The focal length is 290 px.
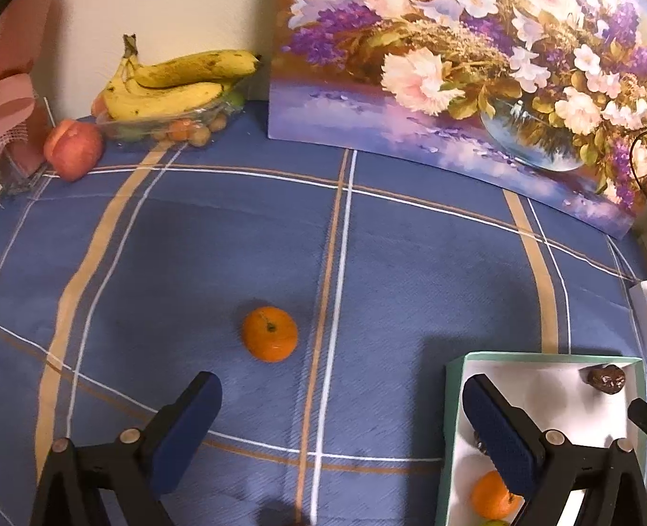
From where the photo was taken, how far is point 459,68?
0.220 meters

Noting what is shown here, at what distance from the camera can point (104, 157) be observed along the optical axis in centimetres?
28.9

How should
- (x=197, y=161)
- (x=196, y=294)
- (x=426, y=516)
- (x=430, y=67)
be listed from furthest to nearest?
(x=197, y=161) → (x=430, y=67) → (x=196, y=294) → (x=426, y=516)

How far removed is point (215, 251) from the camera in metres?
0.222

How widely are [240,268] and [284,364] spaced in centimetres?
8.0

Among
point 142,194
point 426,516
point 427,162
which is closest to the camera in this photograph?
point 426,516

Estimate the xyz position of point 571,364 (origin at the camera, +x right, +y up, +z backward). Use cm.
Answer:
(22.6, -8.7, -18.1)

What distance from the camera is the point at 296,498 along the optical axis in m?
0.137

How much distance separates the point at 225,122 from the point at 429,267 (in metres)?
0.280

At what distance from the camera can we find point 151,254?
0.711ft

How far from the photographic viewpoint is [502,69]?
0.207 m

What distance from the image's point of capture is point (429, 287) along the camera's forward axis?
0.220 meters

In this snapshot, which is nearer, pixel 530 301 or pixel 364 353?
pixel 364 353

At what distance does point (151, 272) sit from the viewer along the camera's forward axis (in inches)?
8.18

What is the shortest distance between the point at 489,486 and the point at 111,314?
304 millimetres

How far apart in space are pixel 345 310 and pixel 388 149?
7.66 inches

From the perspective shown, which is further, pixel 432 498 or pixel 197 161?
pixel 197 161

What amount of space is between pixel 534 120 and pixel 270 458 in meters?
0.403

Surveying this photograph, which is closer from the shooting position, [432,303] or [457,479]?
[457,479]

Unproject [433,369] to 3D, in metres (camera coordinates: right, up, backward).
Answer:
(0.078, -0.076, -0.187)

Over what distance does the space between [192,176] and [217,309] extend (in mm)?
150

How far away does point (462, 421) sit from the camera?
0.546 feet

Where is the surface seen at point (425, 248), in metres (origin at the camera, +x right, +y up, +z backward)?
(0.088, 0.013, -0.240)
